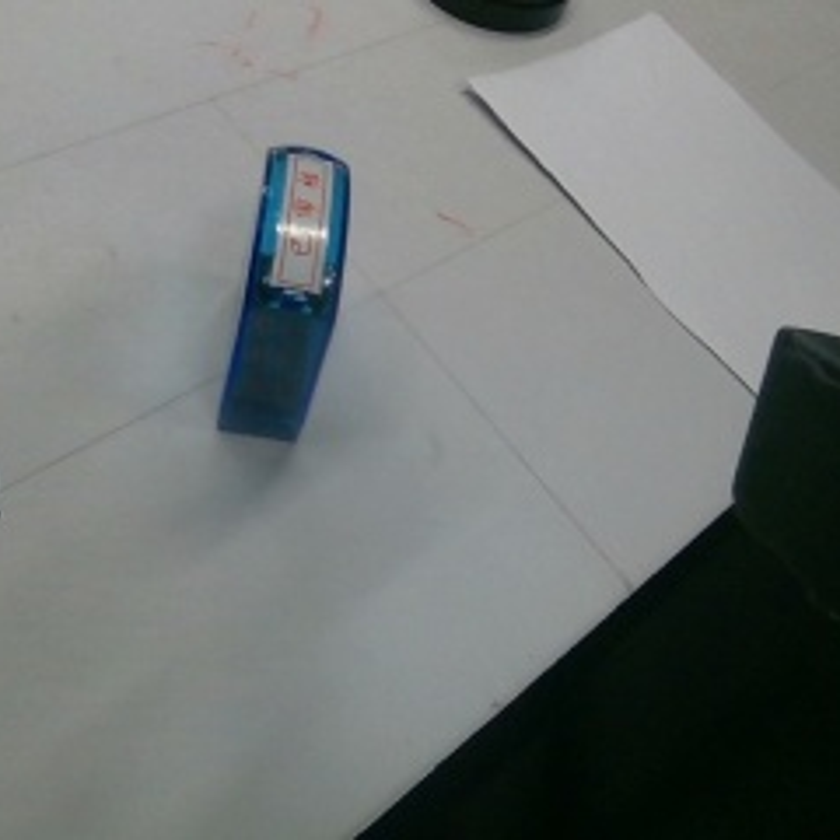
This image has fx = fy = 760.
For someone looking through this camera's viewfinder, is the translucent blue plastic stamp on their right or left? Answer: left
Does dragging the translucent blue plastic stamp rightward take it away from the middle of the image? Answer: no
